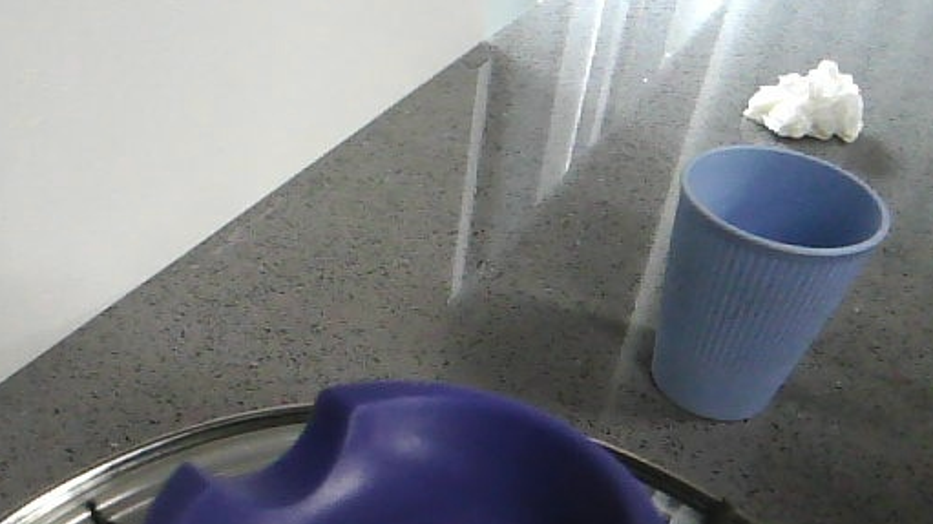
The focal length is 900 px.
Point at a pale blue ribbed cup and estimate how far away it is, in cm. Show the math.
Location: (802, 232)
Edge pixels: (659, 387), (815, 159)
Size in the image = √((815 − 659)² + (387 − 159)²) = 276 px
True size ≈ 12.1 cm
Distance = focal length × true size ÷ size in the image = 900 × 12.1 ÷ 276 = 39.5 cm
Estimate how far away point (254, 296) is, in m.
0.459
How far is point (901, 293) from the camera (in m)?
0.506
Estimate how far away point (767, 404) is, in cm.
42.7
